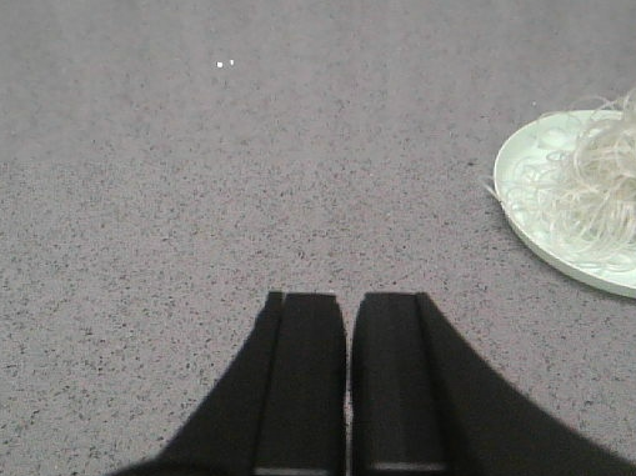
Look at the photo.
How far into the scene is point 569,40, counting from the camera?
59.7 cm

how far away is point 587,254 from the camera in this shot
38.2 cm

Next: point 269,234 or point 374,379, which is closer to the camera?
point 374,379

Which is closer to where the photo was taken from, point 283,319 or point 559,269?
point 283,319

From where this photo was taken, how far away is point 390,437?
8.1 cm

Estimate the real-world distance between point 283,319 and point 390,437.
3.2 cm

